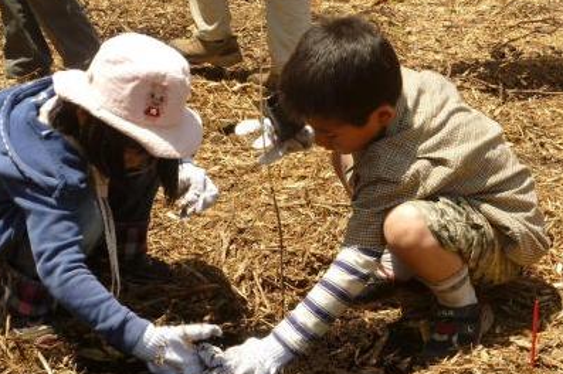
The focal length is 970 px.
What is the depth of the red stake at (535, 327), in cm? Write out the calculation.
Endpoints: (536, 297), (533, 366)
Actual size ≈ 20.4 cm
Size in the image = √((536 - 533)² + (366 - 297)²) = 69 px
Distance from the camera = focal length × actual size / size in the image = 970 × 20.4 / 69 = 286.8 cm
